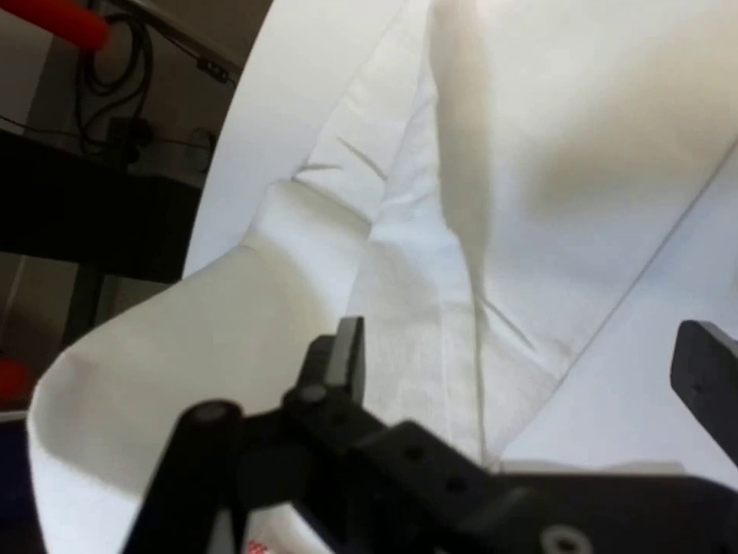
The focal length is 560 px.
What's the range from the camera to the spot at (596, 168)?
approximately 0.200 m

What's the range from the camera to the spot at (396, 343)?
approximately 0.225 m

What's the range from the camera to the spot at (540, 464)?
approximately 0.198 m

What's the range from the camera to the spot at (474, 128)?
approximately 0.224 m

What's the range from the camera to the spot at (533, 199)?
approximately 0.210 m

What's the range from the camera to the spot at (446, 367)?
approximately 0.215 m

